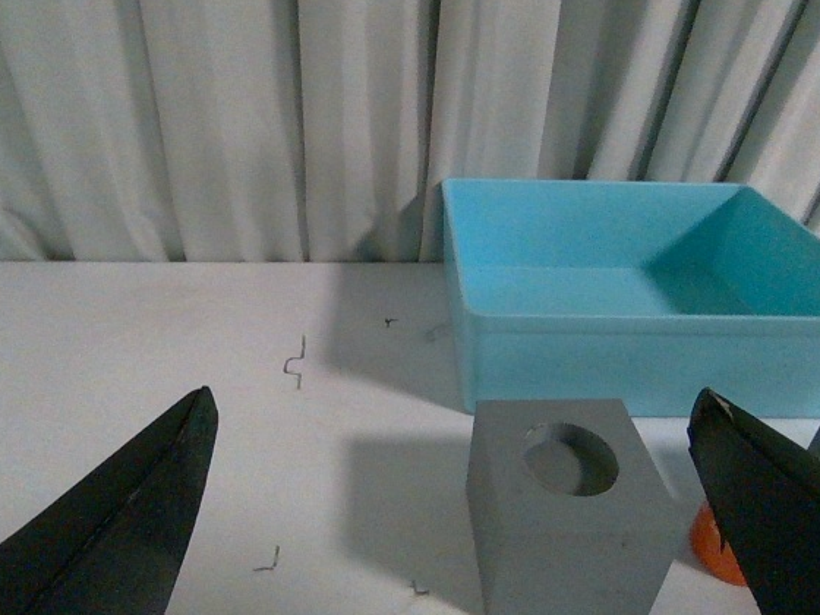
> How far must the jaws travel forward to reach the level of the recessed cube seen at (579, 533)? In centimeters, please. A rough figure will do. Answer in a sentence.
Depth-wise, along the approach, the recessed cube seen at (579, 533) lies in front of the fingers by 10 cm.
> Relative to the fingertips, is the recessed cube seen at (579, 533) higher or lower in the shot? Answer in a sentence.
The recessed cube seen at (579, 533) is lower in the shot.
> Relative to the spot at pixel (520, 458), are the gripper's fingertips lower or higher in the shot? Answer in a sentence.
In the shot, the gripper's fingertips appear higher than the spot at pixel (520, 458).
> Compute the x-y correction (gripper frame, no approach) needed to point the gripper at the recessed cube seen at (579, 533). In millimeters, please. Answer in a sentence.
The sideways and vertical offset from the gripper's axis to the recessed cube seen at (579, 533) is 82 mm to the right and 177 mm down.
